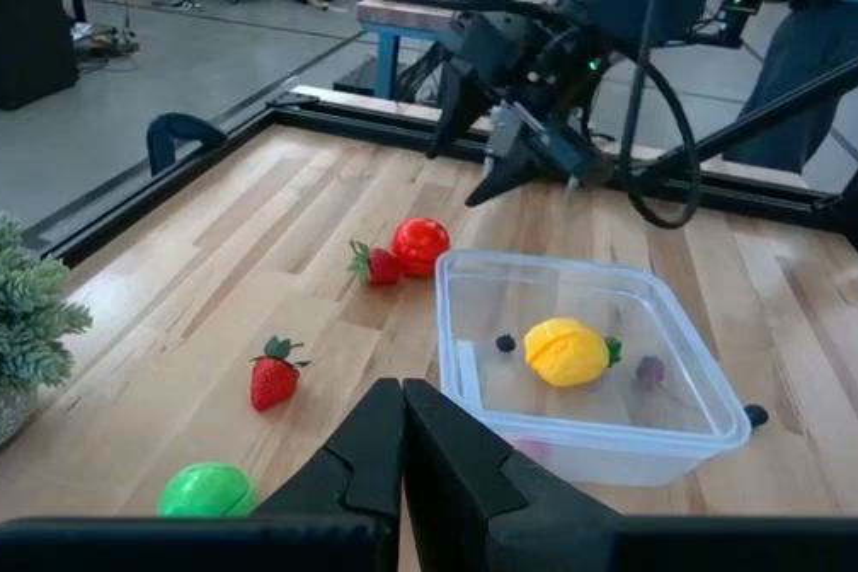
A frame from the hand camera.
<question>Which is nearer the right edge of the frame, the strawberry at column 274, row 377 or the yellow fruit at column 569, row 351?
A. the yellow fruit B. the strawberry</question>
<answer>A. the yellow fruit</answer>
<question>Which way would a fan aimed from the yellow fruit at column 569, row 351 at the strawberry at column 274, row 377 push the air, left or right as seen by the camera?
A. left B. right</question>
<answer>A. left</answer>
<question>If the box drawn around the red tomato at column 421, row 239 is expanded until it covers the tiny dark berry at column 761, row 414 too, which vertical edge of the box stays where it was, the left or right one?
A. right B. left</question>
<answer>B. left</answer>
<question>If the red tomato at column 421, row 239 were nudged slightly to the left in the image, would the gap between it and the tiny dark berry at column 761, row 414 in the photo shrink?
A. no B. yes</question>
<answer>A. no</answer>
